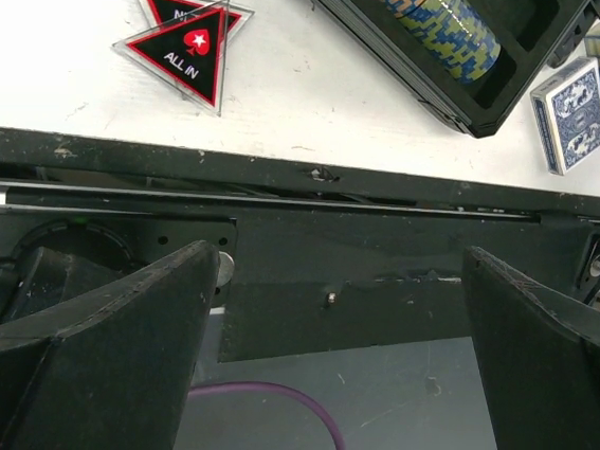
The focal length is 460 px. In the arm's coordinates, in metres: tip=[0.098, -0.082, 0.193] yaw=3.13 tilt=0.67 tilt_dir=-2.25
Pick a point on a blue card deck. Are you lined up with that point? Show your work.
Blue card deck: at (568, 105)
Going straight down, the gripper lands at: (224, 132)
Offset right in the image ≈ 0.303 m
Offset up in the image ≈ 0.002 m
Image right, in the arm's axes = (cos(yaw), sin(yaw)) = (cos(3.13), sin(3.13)) = (-1.000, 0.012)
Image up, in the arm's axes = (-sin(yaw), cos(yaw)) = (-0.012, -1.000)
Move = offset right * image right + offset up * image up = 0.303 * (-1.000, 0.012) + 0.002 * (-0.012, -1.000) = (-0.303, 0.002) m
Goal = tip + move = (0.098, -0.082) + (-0.303, 0.002) = (-0.205, -0.080) m
Length of the move = sqrt((-0.303)^2 + 0.002^2) = 0.303 m
Lined up (within 0.02 m)? 0.303 >= 0.02, so no
